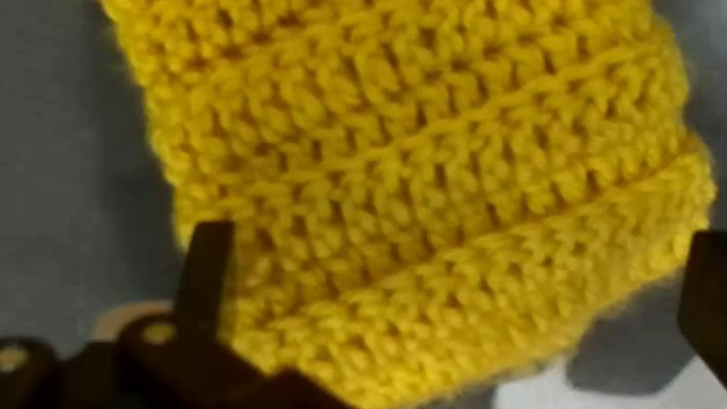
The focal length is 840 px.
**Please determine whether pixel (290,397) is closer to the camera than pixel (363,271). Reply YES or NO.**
YES

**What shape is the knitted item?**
It looks roughly rectangular, with ridges running across it.

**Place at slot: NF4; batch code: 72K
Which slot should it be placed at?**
It should be placed at slot NF4.

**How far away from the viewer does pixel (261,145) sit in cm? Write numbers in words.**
sixteen centimetres

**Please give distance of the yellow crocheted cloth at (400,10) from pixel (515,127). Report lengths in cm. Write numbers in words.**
three centimetres

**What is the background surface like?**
A mostly dark gray surface

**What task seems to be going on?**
Picking up or handling a cloth

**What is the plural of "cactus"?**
The plural of "cactus" is "cacti" or "cactuses".

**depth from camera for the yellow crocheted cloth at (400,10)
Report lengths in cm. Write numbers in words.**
sixteen centimetres

